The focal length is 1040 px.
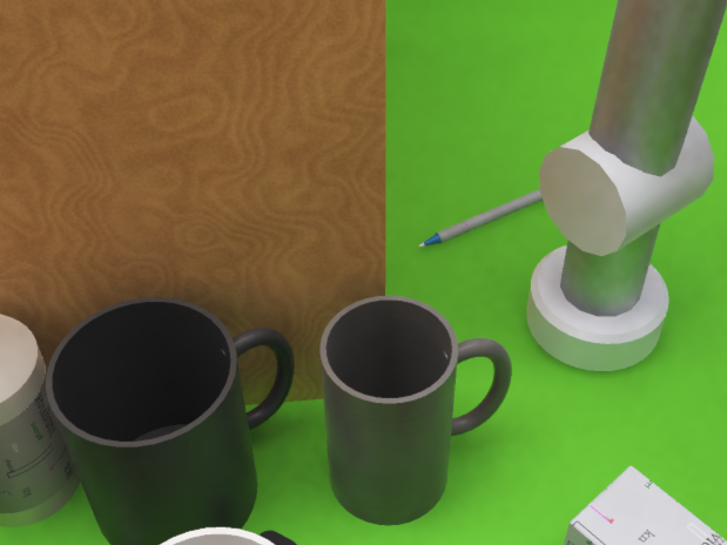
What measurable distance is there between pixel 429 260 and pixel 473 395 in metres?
0.117

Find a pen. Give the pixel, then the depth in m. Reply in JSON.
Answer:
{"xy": [484, 219], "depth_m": 0.728}

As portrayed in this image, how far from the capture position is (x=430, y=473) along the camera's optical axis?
54.9cm

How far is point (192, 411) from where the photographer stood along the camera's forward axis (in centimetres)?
60.7

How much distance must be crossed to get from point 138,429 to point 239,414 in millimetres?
111

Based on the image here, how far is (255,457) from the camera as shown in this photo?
60.5cm

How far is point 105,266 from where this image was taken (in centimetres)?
53.3

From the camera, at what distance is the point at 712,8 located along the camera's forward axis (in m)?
0.469

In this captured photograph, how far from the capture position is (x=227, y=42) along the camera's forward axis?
0.442 m

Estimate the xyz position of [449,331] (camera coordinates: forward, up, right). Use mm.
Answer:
(519, -30, 43)

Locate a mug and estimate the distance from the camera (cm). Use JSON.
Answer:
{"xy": [403, 434], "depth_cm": 50.9}

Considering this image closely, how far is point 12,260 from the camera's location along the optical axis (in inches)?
20.65

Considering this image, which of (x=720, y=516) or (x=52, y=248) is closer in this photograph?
(x=52, y=248)

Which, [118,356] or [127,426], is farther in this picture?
[127,426]

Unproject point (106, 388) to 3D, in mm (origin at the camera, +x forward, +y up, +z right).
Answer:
(566, -63, -139)

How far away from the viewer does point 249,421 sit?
23.05 inches

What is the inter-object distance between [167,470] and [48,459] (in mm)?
95

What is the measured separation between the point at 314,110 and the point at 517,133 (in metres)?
0.361
